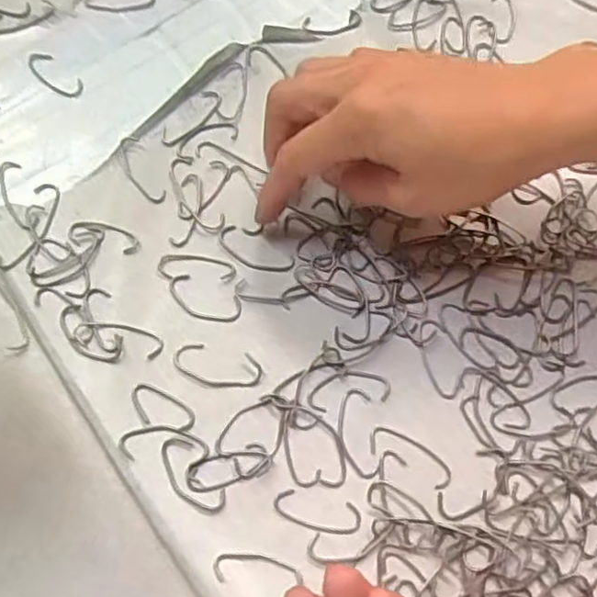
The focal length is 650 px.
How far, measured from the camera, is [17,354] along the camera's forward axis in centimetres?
30.1

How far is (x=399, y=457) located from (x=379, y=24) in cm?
23.5

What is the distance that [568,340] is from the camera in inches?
11.66

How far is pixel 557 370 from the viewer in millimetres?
291

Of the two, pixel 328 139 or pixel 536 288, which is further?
pixel 536 288

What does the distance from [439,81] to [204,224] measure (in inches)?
5.24

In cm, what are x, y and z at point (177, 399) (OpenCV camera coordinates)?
(-5.5, 4.5, 29.2)

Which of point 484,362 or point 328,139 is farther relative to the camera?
point 484,362

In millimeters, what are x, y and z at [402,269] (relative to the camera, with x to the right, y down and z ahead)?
(50, -14, 310)

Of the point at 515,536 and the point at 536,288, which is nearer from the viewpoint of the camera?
the point at 515,536

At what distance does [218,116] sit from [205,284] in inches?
3.73

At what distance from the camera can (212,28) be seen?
14.18 inches

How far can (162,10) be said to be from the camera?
1.200 feet

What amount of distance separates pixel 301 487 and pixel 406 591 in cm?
5.9

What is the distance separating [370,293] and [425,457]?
3.11 inches

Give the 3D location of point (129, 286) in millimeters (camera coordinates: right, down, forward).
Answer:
(-81, -6, 311)

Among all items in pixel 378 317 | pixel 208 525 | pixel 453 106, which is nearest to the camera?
pixel 453 106

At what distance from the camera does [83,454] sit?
0.285m

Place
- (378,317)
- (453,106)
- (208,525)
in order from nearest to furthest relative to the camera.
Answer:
(453,106), (208,525), (378,317)

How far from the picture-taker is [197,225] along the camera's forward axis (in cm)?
32.1

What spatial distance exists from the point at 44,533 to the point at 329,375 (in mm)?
140

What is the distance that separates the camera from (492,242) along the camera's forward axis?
313 mm

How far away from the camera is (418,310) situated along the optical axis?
303mm
